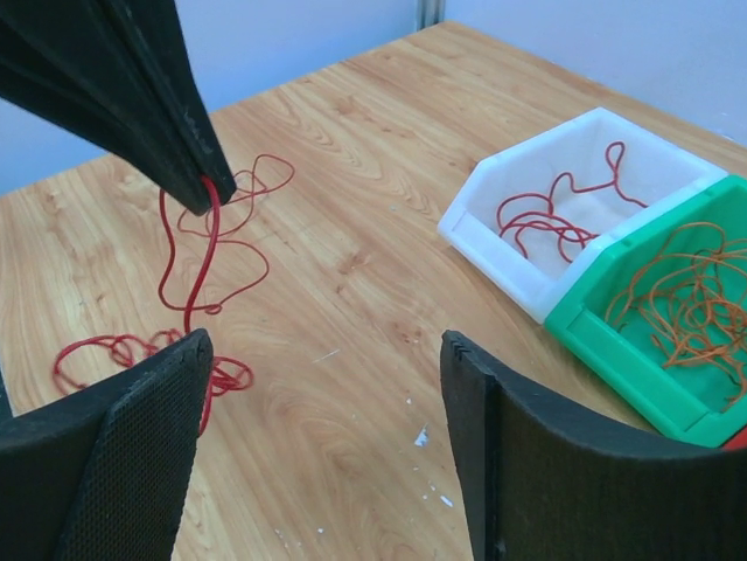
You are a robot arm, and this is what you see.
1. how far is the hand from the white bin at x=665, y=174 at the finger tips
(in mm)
Roughly 380 millimetres
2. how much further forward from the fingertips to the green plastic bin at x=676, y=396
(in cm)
Roughly 5.7 centimetres
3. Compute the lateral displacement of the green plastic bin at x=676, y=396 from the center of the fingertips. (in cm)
Right: 20.2 centimetres
